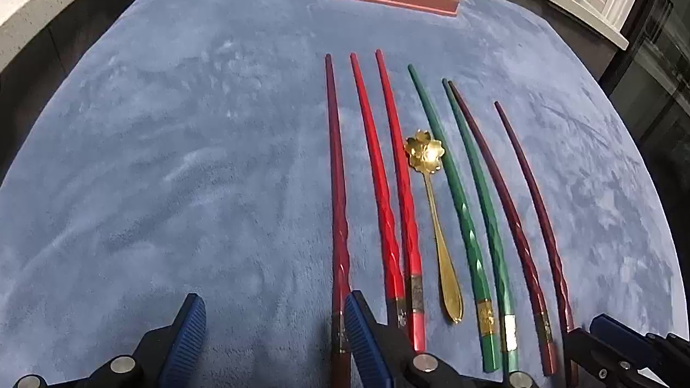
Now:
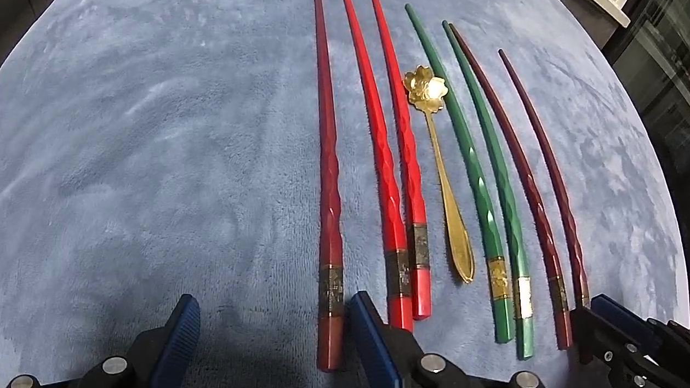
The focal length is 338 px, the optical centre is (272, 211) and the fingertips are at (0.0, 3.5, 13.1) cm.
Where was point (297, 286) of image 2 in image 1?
[314, 330]
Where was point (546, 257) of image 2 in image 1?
[531, 296]
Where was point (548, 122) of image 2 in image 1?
[540, 169]
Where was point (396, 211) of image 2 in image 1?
[396, 264]
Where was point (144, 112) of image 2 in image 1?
[180, 180]
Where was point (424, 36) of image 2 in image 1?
[425, 97]
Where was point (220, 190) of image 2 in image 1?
[249, 250]
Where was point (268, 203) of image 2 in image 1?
[289, 261]
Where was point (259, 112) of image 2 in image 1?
[280, 181]
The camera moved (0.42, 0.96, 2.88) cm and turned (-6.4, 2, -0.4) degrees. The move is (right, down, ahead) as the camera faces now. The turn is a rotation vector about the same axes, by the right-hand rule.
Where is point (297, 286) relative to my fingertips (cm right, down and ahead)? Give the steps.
Same point in image 1: (314, 330)
Lens distortion: small
Corrected for the turn = (314, 330) rotated by (6.4, -2, 0.4) degrees = (300, 289)
Disparity in x = 300 - 297 = 3 px, too small to triangulate
Estimated depth ≈ 12.7 cm
Right of the camera = (x - centre x) * depth / focal length = (297 - 272) * 12.7 / 338 = 0.9 cm
Down from the camera = (y - centre y) * depth / focal length = (286 - 211) * 12.7 / 338 = 2.8 cm
From the fingertips = (right, down, depth) - fingertips = (0.9, 2.8, 12.7) - (0.0, 3.5, 13.1) = (0.9, -0.7, -0.4) cm
Would closing now pinch that exact spot? yes
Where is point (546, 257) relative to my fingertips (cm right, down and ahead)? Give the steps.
Same point in image 1: (531, 296)
Lens distortion: noticeable, but triangulation still works here
Corrected for the turn = (531, 296) rotated by (6.4, -2, 0.4) degrees = (507, 257)
Disparity in x = 507 - 546 = -39 px
Pixels from centre = 507 - 272 = 235 px
Depth = (focal length * move right - pixels from centre * move ahead) / disparity = (338 * 0.42 - 235 * 2.88) / (-39) = (141.96 - 676.8) / (-39) = -534.84 / (-39) = 13.7 cm
Right of the camera ≈ 14.8 cm
Down from the camera ≈ 2.5 cm
From the fingertips = (right, down, depth) - fingertips = (14.8, 2.5, 13.7) - (0.0, 3.5, 13.1) = (14.8, -1.0, 0.6) cm
Would closing now pinch that exact spot? no
